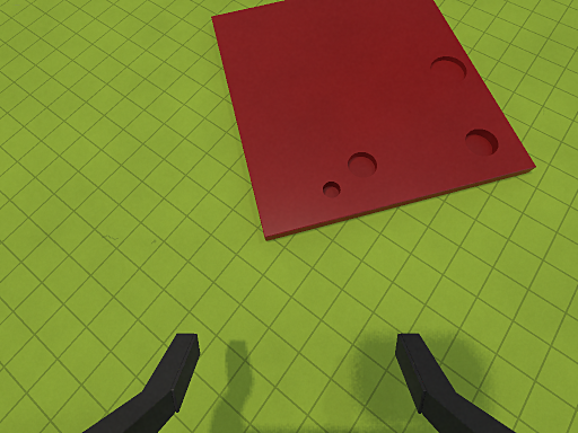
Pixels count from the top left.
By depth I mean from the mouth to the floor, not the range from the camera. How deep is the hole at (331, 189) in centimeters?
~0.7 centimeters.
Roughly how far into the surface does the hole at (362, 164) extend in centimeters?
~0.6 centimeters.
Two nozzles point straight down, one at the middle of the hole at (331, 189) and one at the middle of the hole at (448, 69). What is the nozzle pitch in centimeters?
~13.0 centimeters.
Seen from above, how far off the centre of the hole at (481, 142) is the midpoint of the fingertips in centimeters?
~17.2 centimeters.
